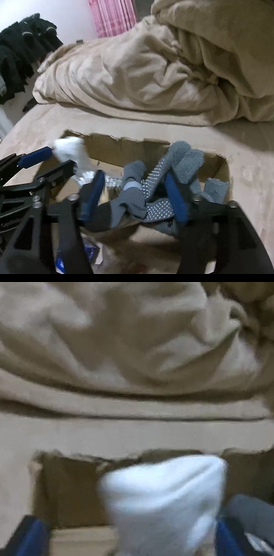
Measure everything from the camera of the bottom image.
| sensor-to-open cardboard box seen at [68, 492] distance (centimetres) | 18.0 |
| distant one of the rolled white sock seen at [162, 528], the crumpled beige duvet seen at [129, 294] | crumpled beige duvet |
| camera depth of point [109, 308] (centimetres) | 26.5 |
